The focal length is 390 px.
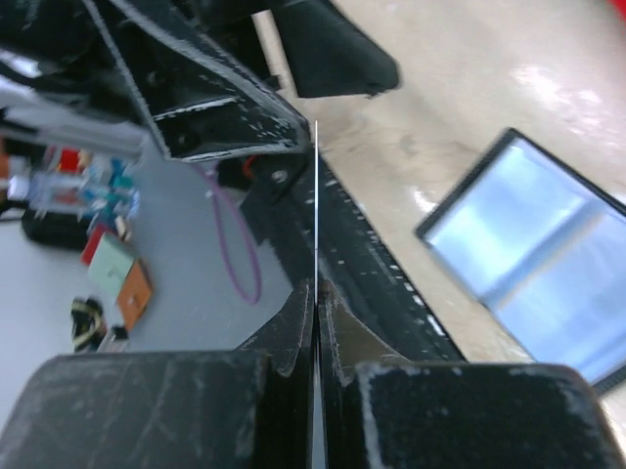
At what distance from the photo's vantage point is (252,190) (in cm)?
45.9

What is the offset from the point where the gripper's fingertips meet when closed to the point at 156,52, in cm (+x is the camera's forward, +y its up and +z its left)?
(1.8, 10.1, 7.1)

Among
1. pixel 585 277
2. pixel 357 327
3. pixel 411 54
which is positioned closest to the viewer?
pixel 357 327

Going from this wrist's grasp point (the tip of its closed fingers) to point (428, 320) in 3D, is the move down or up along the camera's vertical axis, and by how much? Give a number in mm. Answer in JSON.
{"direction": "down", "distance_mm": 45}

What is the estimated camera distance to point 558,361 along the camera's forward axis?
23.0cm

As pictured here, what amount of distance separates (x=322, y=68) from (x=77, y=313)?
2628 mm

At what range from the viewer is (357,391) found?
36mm

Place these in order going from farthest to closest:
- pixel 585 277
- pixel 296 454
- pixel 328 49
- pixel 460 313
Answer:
pixel 460 313 → pixel 585 277 → pixel 328 49 → pixel 296 454

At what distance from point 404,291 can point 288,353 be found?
0.820ft

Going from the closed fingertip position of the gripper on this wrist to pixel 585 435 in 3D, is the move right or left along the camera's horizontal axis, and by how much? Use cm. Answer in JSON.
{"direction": "right", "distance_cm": 2.2}

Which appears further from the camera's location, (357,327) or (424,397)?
(357,327)

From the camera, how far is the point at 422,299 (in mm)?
309

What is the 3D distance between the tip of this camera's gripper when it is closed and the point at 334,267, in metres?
0.219

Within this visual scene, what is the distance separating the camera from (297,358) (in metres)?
0.073

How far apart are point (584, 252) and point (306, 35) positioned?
201 millimetres

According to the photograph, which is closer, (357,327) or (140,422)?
(140,422)

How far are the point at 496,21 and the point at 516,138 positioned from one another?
9.5cm

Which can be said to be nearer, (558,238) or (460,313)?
(558,238)

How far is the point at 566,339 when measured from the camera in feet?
0.747

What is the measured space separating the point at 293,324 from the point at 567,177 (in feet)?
0.721

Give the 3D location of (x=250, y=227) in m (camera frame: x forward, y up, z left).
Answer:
(0.458, 0.016, 0.083)

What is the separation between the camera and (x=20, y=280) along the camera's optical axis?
2.305 meters

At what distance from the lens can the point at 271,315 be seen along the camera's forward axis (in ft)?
1.378

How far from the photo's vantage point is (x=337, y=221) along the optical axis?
370 millimetres

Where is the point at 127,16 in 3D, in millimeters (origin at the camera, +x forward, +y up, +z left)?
(154, 91, 78)

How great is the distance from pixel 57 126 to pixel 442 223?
0.630 metres

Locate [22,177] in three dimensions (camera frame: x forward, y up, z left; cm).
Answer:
(58.1, 9.7, 45.7)
